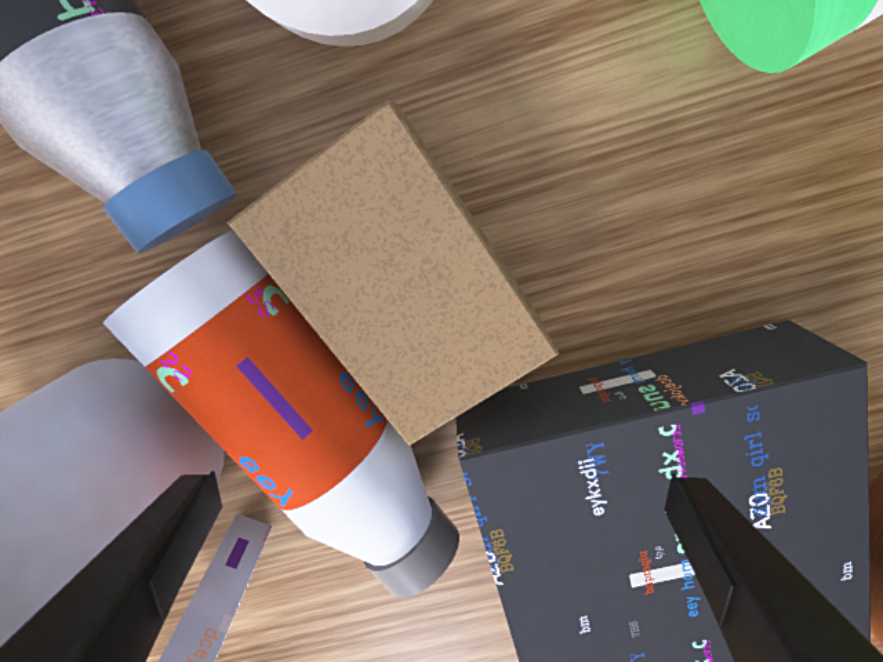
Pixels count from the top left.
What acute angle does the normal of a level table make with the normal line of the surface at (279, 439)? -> 8°
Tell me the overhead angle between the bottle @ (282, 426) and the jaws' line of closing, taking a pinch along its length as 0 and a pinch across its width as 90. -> 55°
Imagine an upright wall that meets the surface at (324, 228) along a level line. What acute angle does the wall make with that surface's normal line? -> 0°
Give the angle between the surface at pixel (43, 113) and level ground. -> 20°
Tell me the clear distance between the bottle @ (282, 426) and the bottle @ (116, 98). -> 0.7 centimeters
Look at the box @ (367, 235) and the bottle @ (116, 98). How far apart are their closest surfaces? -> 0.5 centimeters
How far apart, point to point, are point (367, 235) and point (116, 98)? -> 6.3 centimeters
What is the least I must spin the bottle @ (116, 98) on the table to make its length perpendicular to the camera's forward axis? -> 60°
